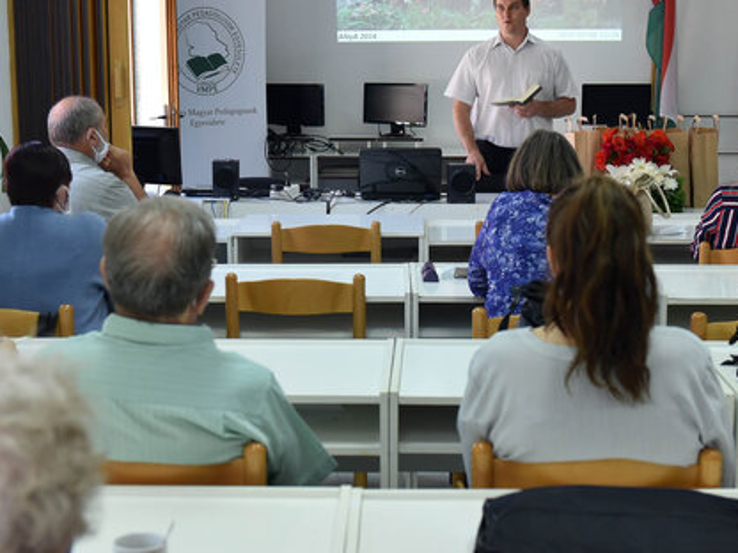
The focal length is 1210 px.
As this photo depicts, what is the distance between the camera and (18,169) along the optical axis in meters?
3.83

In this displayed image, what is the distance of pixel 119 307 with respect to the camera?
2264 millimetres

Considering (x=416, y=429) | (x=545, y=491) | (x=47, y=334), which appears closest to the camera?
(x=545, y=491)

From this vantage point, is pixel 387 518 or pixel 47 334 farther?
pixel 47 334

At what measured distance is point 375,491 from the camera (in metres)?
2.25

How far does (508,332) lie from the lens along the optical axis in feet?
7.81

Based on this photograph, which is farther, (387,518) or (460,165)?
(460,165)

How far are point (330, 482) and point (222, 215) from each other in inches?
83.9

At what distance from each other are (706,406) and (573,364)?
0.93 ft

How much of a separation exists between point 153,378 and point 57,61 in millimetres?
4745

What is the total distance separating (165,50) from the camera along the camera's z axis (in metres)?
8.49

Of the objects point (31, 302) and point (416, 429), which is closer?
point (416, 429)

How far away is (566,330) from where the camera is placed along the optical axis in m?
2.27

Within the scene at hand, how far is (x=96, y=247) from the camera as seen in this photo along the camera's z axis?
3.86 metres

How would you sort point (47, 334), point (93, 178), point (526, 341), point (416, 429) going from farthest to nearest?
point (93, 178) → point (47, 334) → point (416, 429) → point (526, 341)

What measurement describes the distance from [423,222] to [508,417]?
314 centimetres

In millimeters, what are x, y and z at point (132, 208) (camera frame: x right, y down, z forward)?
(-461, -133, 2340)

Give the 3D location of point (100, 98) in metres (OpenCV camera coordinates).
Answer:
(-1.54, -1.02, 6.88)

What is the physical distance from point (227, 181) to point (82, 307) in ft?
8.34

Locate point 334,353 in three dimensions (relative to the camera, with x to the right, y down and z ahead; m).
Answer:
(-0.09, 0.21, 3.25)

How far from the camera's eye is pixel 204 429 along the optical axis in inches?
86.8

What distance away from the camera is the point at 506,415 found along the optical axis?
2.32m

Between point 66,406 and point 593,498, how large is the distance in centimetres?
106
